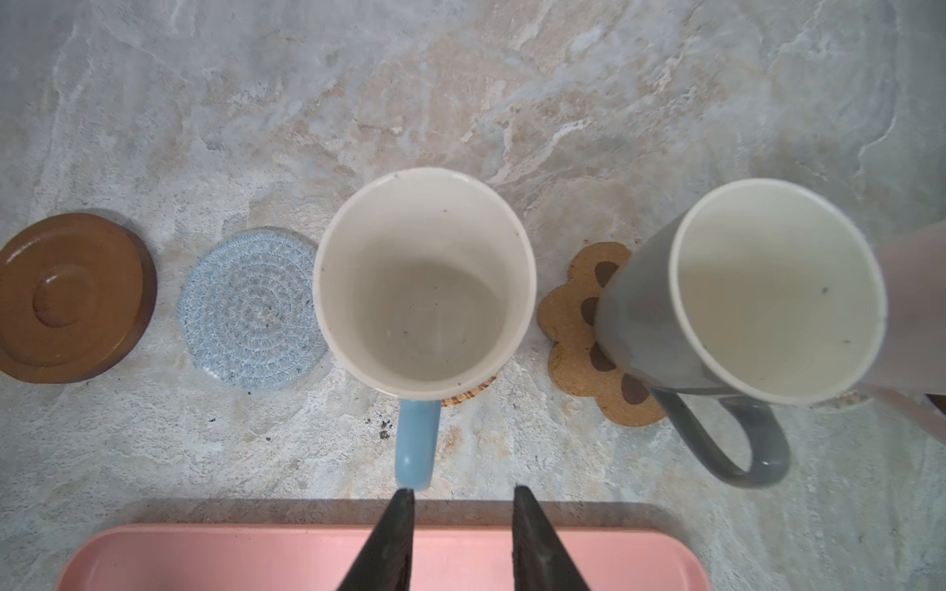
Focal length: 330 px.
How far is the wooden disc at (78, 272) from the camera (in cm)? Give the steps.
Physical size ~ 11.3 cm
Edge pixels: (78, 213), (78, 380)
Size in the image = 380 - 213 = 167 px
Depth = focal length * physical size / size in the image = 330 * 11.3 / 167 = 22.3 cm
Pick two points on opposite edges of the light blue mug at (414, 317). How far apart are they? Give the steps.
Physical size ~ 8.0 cm
Edge pixels: (317, 255), (498, 371)
Size in the image = sqrt((498 - 317)**2 + (371 - 255)**2) = 215 px
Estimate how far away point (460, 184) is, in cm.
13.4
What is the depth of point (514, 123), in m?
0.27
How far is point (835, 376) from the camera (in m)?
0.12
